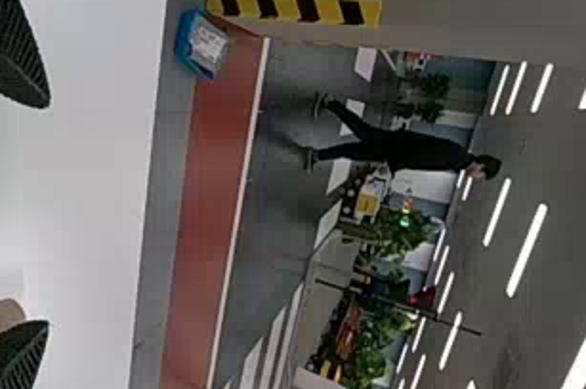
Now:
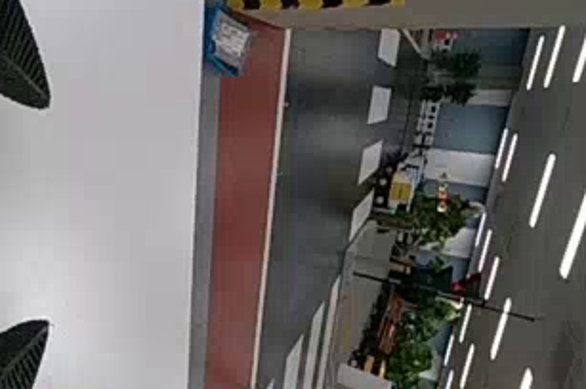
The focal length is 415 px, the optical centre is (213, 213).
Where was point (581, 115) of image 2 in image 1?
[536, 144]
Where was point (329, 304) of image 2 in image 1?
[290, 308]
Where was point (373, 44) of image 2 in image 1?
[350, 59]
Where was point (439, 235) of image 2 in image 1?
[400, 248]
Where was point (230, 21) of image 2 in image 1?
[208, 26]
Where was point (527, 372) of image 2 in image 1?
[471, 383]
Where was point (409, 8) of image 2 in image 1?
[382, 31]
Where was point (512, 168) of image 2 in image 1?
[472, 188]
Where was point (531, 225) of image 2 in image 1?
[485, 244]
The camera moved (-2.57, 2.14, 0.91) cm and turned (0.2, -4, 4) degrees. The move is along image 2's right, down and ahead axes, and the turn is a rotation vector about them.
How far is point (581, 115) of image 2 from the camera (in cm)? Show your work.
In image 1: (536, 144)
Lens distortion: small
Corrected for the turn = (536, 144) rotated by (-0.2, 4, -4) degrees = (579, 117)
Parallax in x = 579 − 581 = -2 px, too small to triangulate
Depth ≈ 592.8 cm
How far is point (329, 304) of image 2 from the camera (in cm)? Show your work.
In image 1: (290, 308)
Lens distortion: small
Corrected for the turn = (290, 308) rotated by (-0.2, 4, -4) degrees = (327, 304)
Parallax in x = 327 − 329 = -2 px, too small to triangulate
Depth ≈ 617.9 cm
